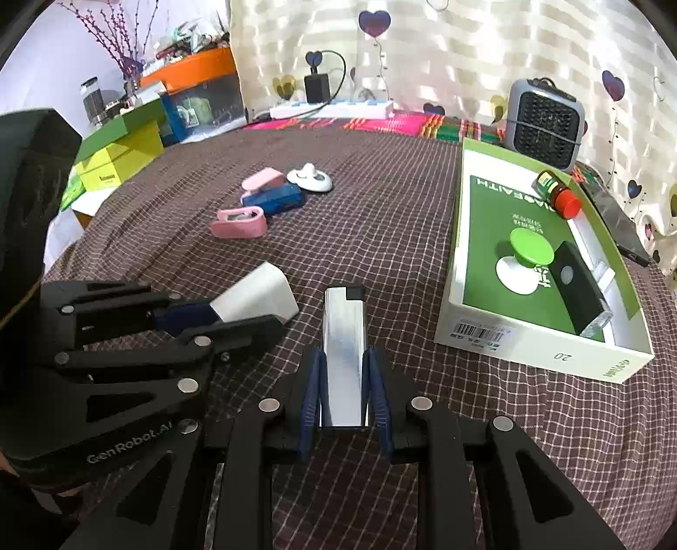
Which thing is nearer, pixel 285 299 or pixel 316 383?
pixel 316 383

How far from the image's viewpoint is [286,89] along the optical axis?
0.55 m

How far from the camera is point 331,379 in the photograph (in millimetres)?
102

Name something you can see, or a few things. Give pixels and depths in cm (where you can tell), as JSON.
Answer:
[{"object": "black block", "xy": [578, 287]}, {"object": "silver lighter", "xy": [343, 342], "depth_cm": 11.5}, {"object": "grey mini heater", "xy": [545, 118], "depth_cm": 23.4}, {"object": "green-topped knob", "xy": [531, 247], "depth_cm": 13.3}, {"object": "small red-capped bottle", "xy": [558, 195], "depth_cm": 19.7}]

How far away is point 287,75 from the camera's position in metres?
0.51

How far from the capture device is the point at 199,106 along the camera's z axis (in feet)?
1.59

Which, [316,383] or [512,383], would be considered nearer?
[316,383]

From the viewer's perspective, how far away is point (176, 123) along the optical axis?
0.51 m

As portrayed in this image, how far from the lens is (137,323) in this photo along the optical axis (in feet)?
0.35

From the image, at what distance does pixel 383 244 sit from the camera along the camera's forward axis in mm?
189

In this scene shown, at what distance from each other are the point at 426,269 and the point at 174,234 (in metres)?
0.22

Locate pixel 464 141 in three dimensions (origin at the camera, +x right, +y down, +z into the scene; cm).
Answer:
(13.8, -14.7, 24.8)

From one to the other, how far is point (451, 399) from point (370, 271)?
0.09 meters

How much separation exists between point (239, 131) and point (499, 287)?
1.670 ft

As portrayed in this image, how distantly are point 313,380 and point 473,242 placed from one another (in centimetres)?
15.3

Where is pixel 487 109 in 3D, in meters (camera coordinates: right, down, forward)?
(0.293, -0.332, 0.400)

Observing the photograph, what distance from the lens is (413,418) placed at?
0.222 feet

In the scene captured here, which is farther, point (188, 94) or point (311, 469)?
point (188, 94)
